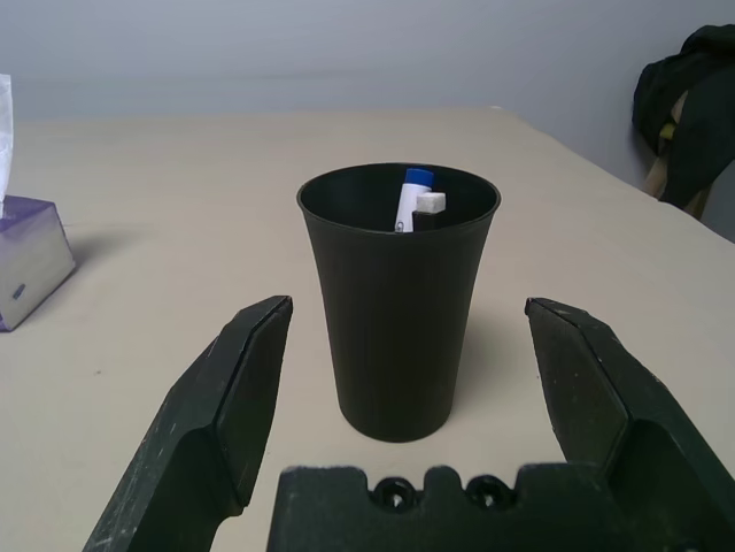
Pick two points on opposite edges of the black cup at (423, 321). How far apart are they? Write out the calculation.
Physical span ≈ 13.3 cm
Edge pixels: (391, 163), (444, 422)
Span in pixels = √((444 - 391)² + (422 - 163)²) = 264 px
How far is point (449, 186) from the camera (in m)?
0.217
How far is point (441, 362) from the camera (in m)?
0.207
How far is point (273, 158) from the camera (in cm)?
67.9
